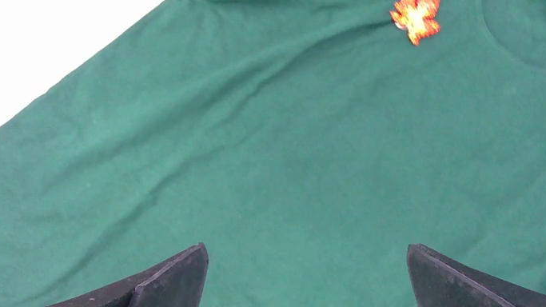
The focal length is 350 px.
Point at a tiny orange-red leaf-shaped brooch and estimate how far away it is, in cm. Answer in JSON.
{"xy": [412, 15], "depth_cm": 31.8}
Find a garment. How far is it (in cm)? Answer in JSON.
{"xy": [300, 141], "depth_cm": 31.0}
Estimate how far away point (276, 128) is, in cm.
31.1
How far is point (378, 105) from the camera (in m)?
0.32
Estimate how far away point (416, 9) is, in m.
0.32
